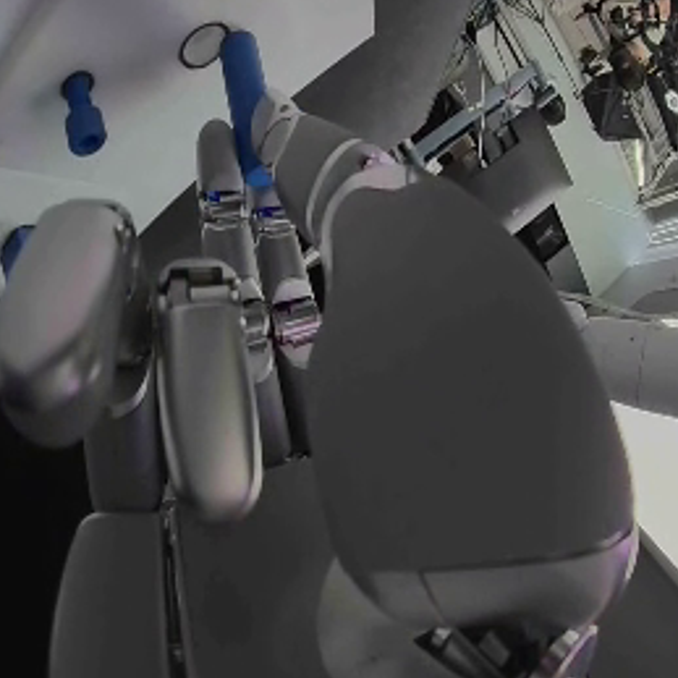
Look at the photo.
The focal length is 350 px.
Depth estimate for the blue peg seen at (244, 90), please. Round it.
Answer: Looks like 5 inches.
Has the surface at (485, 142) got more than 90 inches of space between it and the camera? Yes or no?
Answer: no
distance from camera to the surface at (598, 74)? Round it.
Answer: About 77 inches.
